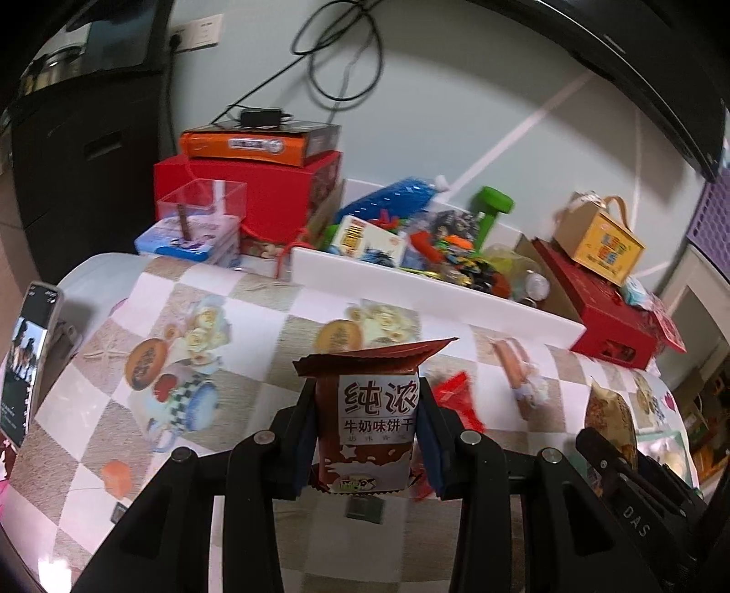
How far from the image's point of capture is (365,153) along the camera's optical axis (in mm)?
493

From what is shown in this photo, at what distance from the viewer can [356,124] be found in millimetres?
454

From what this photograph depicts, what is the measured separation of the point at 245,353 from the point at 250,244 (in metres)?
0.261

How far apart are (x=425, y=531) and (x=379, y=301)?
23.0cm

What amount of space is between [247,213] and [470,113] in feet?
1.452

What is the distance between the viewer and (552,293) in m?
0.403

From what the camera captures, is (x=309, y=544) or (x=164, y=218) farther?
(x=164, y=218)

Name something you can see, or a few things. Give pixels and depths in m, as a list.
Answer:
- checked bench [255, 320]: 0.234 m
- brown milk-biscuit packet [372, 410]: 0.094 m

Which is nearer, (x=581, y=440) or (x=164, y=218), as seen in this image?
(x=581, y=440)

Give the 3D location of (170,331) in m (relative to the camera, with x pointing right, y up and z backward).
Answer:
(-0.176, -0.016, -0.212)

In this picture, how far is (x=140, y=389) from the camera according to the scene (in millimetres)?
170

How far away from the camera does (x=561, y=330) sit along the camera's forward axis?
1.027ft

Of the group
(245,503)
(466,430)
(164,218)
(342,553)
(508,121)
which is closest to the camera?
(245,503)

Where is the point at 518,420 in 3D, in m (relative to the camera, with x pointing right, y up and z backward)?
(0.147, -0.102, -0.225)

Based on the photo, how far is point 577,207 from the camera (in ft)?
1.429

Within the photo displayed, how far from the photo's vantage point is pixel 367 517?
152 millimetres

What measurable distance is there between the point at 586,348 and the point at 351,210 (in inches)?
19.82

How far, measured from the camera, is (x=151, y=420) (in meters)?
0.157
